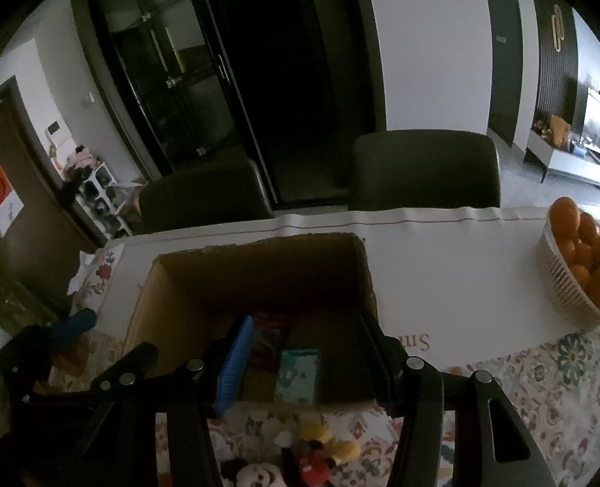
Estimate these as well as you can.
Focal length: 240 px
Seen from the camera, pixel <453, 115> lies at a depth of 94.1 centimeters.
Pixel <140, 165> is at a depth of 136.6 centimeters.
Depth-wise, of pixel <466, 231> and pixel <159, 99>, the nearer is pixel <466, 231>.
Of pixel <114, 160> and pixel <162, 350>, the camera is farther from pixel <114, 160>.
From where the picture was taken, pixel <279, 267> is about 24.9 centimeters away.
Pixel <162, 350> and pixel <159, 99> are 152.5 centimeters apart.
